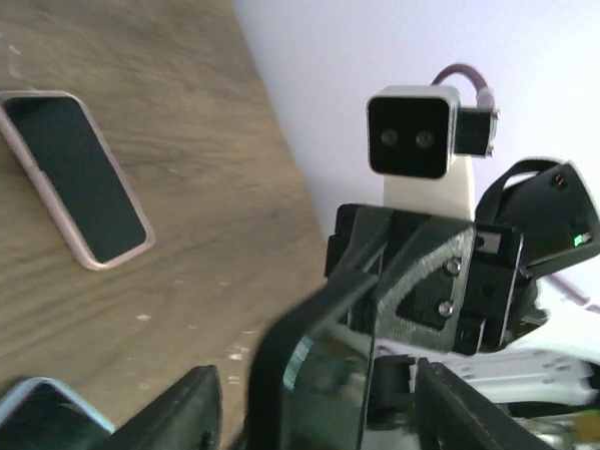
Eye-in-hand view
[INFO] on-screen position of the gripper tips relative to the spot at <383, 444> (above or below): Above.
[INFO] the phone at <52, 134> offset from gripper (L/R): Left by 8.5 inches.
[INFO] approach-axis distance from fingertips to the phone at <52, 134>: 10.0 inches.
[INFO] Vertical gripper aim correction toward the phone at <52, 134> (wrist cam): Up.
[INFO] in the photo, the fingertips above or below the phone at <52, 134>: Below.
